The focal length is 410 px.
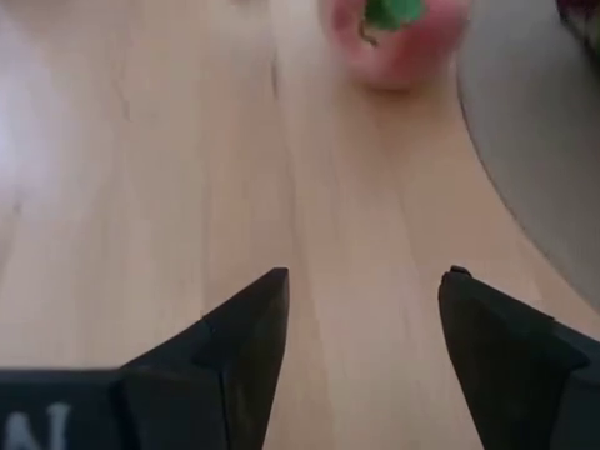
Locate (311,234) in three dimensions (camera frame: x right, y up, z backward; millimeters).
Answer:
(6, -4, -187)

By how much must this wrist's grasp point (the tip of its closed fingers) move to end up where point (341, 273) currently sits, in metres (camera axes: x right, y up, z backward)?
(0.000, -0.002, -0.068)

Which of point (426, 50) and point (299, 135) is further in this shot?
point (299, 135)

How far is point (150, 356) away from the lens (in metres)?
0.066

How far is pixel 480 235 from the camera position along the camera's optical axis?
178 millimetres

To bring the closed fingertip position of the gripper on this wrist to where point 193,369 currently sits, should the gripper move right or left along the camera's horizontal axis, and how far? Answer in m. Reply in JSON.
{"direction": "left", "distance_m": 0.034}

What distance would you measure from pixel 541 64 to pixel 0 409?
274 mm

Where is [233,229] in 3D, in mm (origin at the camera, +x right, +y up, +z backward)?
(-31, -2, -193)

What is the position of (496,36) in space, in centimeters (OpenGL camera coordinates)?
(12.1, 11.6, -23.9)

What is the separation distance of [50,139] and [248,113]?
0.366 feet

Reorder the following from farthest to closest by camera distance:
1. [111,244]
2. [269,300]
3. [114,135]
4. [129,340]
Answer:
[114,135]
[111,244]
[129,340]
[269,300]

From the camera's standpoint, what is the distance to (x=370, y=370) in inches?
6.10

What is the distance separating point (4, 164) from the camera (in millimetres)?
230

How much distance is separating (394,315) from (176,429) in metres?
0.131

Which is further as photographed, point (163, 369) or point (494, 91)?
point (494, 91)

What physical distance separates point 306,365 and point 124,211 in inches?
4.62

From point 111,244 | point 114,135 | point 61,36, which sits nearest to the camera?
point 111,244

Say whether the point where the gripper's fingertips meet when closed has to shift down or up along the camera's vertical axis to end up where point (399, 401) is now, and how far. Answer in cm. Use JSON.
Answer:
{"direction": "down", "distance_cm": 4.7}

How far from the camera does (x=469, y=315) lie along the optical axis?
0.280 ft

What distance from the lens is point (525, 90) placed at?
21.6 centimetres

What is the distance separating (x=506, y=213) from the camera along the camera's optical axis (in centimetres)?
18.2

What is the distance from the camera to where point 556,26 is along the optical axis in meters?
0.239

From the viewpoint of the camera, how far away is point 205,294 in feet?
0.586

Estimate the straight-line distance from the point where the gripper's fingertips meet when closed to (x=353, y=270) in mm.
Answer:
68

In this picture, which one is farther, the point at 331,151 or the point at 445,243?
the point at 331,151

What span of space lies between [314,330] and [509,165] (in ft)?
0.411

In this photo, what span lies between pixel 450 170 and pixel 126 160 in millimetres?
168
